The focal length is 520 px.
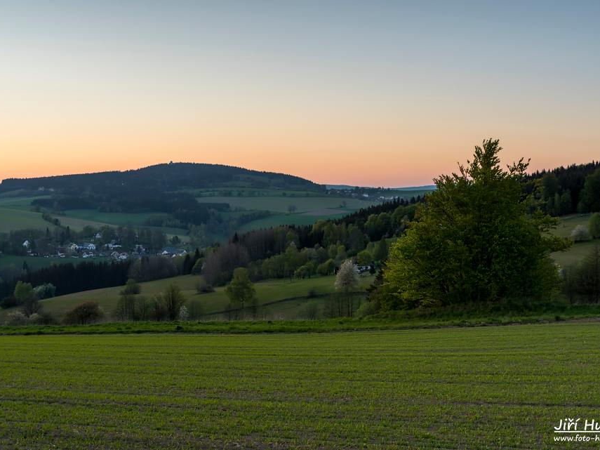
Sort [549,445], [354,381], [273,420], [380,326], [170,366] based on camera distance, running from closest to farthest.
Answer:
[549,445], [273,420], [354,381], [170,366], [380,326]

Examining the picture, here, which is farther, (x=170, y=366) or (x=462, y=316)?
(x=462, y=316)

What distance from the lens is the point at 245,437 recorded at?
11.7 meters

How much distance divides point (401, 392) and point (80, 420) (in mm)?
8573

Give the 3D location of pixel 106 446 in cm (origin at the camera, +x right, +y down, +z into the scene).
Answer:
(-428, 490, 1152)

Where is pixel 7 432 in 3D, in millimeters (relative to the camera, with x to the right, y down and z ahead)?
(-7136, 5053, 12752)

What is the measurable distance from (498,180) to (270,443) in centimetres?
2830

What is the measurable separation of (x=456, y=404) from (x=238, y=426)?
18.2ft

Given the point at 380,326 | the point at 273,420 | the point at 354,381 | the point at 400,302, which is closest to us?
the point at 273,420

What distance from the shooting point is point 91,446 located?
11.6 meters

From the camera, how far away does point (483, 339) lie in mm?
22417

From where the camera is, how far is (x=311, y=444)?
1109 cm

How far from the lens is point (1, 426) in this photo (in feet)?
43.1

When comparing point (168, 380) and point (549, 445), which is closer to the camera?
point (549, 445)

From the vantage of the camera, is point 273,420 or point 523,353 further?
point 523,353

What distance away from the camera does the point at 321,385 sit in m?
15.7

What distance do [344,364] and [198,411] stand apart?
671cm

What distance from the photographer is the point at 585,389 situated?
1370 centimetres

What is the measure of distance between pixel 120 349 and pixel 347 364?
11999 millimetres

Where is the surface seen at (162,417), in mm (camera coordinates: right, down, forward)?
(-3514, 4920, 13309)

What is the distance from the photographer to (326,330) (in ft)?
97.0

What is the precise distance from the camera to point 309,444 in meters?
11.1

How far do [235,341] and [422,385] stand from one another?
13.1 metres
